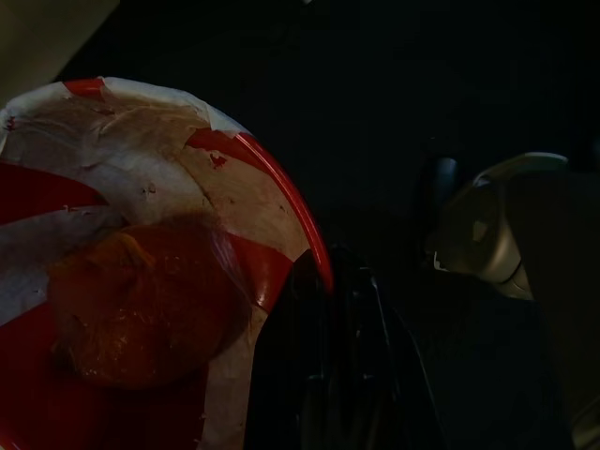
[request] As seen in the photo, which lies farther from the camera: the red-and-white bowl located at x=217, y=167 or pixel x=114, y=87?
[reply] the red-and-white bowl located at x=217, y=167
[request] As seen in the photo, which lies farther from the camera: pixel x=369, y=375 or pixel x=168, y=215?
[reply] pixel x=168, y=215
[request] how far is the red-and-white bowl located at x=217, y=167 from pixel x=168, y=215 in real life
[reply] 3.6 centimetres
[request] If I'm looking through this camera, how far away is pixel x=152, y=198?
[reply] 14.5 centimetres
[request] From this vantage point, how far off is pixel x=108, y=249?
[reply] 13.1 centimetres
[request] Estimate depth: pixel x=155, y=235.
[reply] 13.4 centimetres
[request] Any idea how far pixel x=155, y=235 is from pixel x=369, y=375?
[reply] 9.6 centimetres
